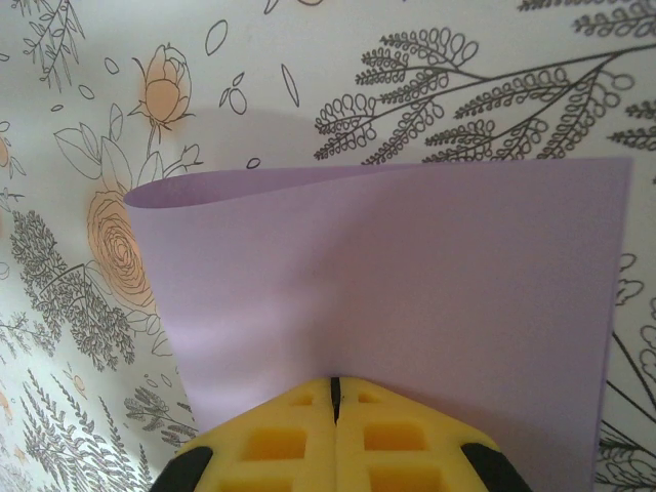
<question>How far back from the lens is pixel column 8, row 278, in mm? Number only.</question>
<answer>187</answer>
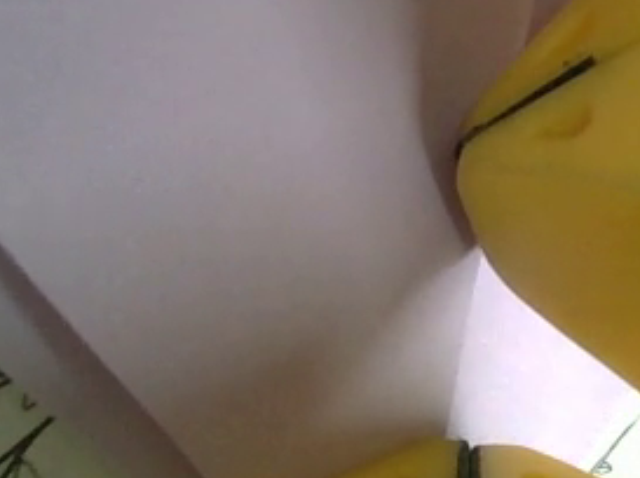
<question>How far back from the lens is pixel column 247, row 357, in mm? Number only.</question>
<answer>81</answer>
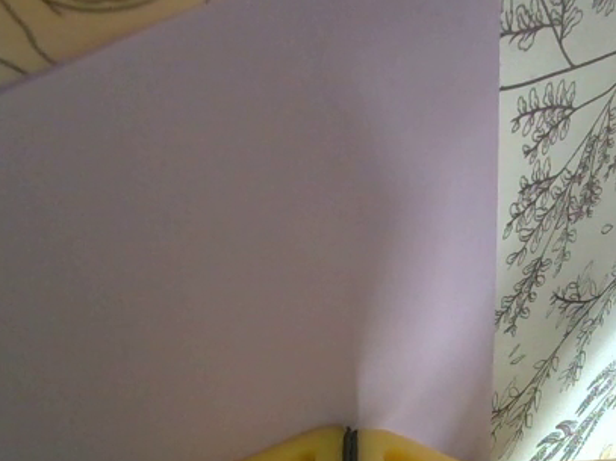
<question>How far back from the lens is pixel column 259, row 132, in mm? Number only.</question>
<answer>62</answer>
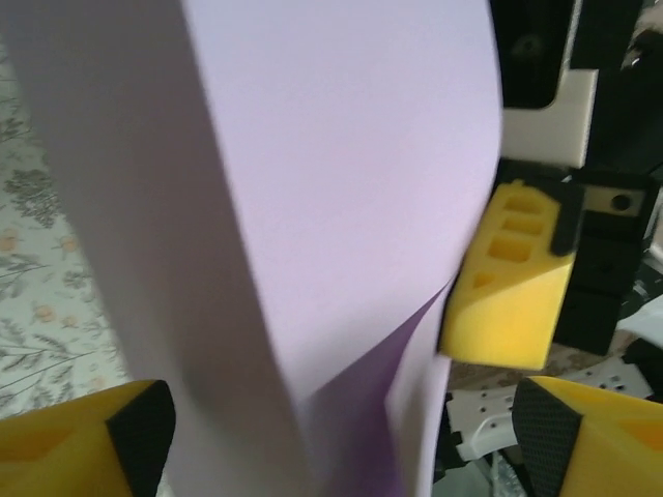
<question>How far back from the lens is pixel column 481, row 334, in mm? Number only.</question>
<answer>99</answer>
